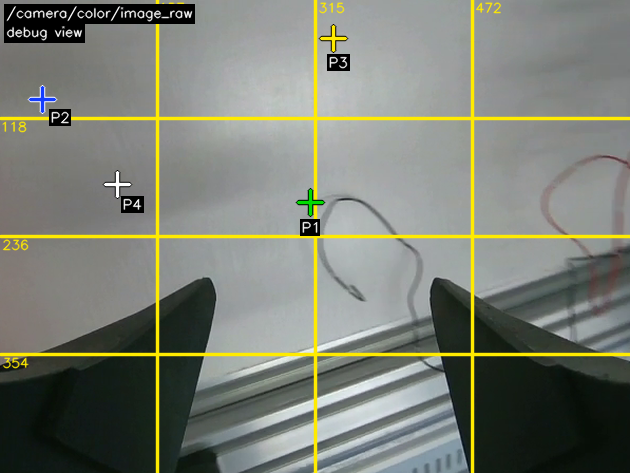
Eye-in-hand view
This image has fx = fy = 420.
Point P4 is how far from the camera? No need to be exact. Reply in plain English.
The depth is 208 millimetres.
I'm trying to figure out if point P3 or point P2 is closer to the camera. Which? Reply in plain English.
Point P2, I think.
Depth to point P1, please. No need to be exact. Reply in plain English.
Roughly 243 millimetres.
